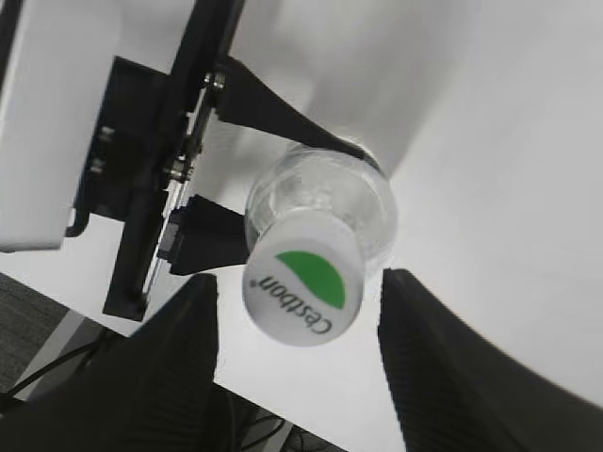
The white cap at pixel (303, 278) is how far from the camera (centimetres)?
10.8 centimetres.
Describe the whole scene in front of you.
A clear plastic bottle with a white cap is between the black jaws of a gripper that reaches in from the left, and the cap has a green shape and the word "Cestbon" on it. Two dark, blurry finger-like shapes rise from the bottom edge of the view. Behind everything is a plain, pale surface, with a dark area and some cables at the lower left.
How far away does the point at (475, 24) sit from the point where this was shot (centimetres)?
24.9 centimetres or so.
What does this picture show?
It shows a black gripper with its jaws around a clear bottle that has a white and green cap, over a pale surface.
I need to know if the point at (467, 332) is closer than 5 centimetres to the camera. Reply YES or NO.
NO
